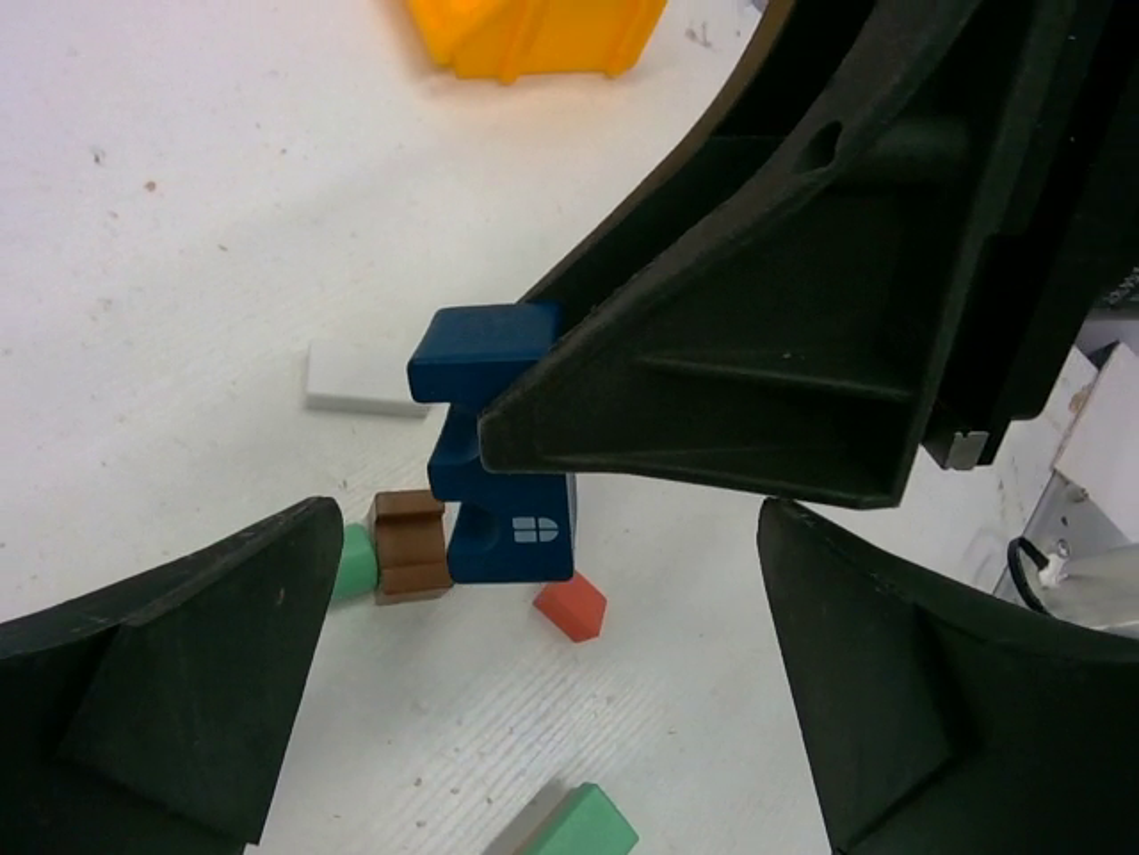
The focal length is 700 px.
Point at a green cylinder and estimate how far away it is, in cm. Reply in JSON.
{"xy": [358, 560], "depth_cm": 28.7}
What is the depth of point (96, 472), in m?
0.29
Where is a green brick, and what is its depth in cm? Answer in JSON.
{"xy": [582, 825], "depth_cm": 27.9}
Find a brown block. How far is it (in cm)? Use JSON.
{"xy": [410, 547], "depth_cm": 30.0}
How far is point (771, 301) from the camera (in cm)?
12.5
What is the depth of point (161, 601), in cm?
9.0
